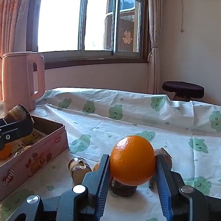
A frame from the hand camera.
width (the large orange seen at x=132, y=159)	3.3 centimeters
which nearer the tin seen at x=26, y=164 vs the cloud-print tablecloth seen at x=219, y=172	the tin
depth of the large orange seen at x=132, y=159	10.3 centimeters
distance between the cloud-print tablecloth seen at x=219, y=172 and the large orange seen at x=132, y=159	22.2 centimeters
